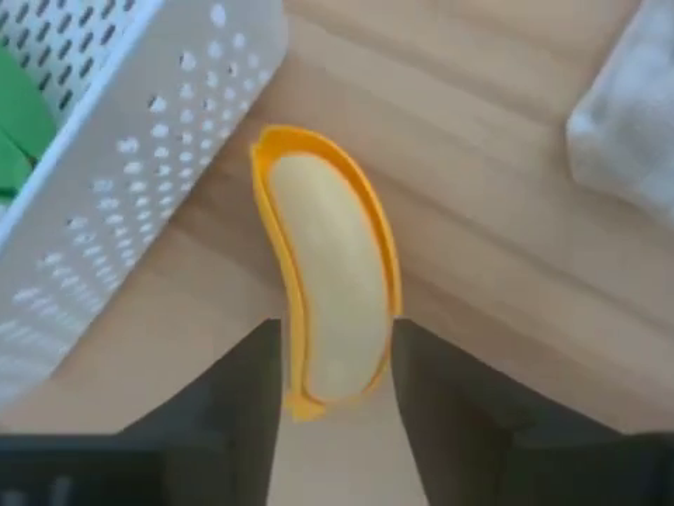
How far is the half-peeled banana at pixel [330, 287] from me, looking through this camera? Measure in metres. Maybe 0.13 metres.
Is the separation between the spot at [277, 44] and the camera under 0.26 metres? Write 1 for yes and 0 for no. 1
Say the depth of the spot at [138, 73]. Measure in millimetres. It's about 88 millimetres away.
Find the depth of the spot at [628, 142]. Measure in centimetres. 12 centimetres or so.
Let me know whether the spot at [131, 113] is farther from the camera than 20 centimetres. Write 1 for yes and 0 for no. 0
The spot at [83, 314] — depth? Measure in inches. Approximately 6 inches.
